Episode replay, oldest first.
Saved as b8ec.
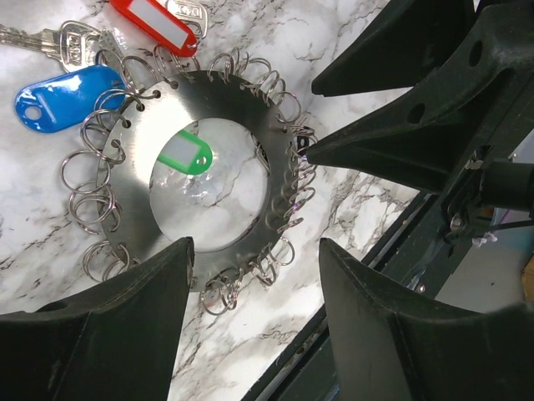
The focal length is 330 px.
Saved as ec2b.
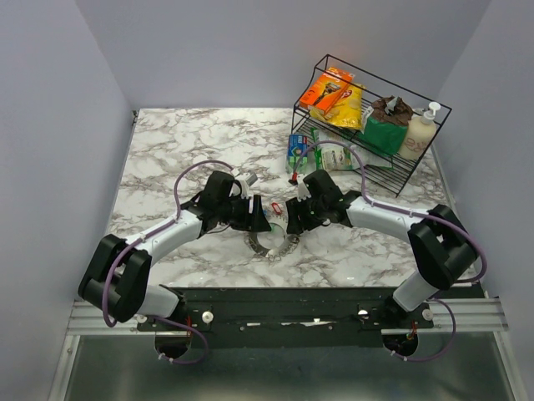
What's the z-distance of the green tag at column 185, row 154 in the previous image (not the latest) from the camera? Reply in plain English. 0.197 m.
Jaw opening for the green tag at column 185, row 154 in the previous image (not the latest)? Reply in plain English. 0.029 m, roughly.
